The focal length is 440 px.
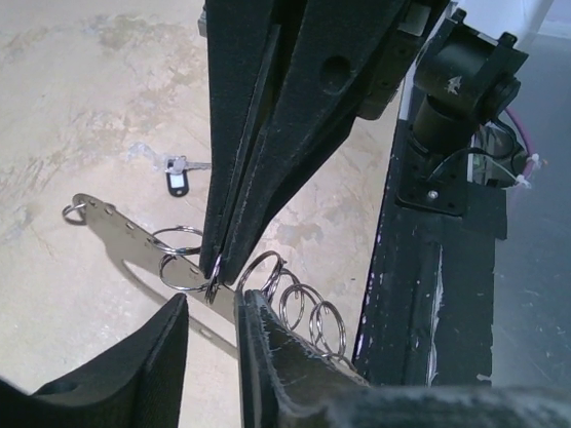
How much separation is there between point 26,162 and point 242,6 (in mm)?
469

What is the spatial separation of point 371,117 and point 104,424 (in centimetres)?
14.7

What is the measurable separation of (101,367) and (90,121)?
1.655ft

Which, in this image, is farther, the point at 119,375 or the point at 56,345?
the point at 56,345

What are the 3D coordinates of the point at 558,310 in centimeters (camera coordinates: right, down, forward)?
(24.7, 8.9, 42.3)

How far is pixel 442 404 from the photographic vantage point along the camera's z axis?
3.4cm

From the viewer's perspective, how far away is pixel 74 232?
43.2 cm

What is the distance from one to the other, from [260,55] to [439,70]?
34.7 cm

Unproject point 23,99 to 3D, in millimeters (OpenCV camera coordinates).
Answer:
(-335, -147, 532)

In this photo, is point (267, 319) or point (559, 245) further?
point (559, 245)

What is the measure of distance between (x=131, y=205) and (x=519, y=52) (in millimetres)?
386

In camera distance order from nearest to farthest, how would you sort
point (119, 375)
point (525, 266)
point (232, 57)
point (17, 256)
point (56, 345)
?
point (119, 375) → point (232, 57) → point (56, 345) → point (17, 256) → point (525, 266)

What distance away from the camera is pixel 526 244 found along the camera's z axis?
46.0 centimetres

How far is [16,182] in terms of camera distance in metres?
0.46

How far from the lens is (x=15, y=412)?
33 millimetres

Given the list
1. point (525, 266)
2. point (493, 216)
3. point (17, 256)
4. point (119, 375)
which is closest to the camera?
point (119, 375)

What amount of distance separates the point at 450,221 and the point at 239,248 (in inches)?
14.83

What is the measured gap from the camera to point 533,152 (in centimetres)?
53.2

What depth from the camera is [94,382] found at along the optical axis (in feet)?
0.23

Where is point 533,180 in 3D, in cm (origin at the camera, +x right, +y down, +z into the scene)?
(26.9, -3.6, 50.9)

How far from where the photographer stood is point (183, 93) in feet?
1.82

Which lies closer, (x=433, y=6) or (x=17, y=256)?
(x=433, y=6)

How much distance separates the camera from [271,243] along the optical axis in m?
0.44
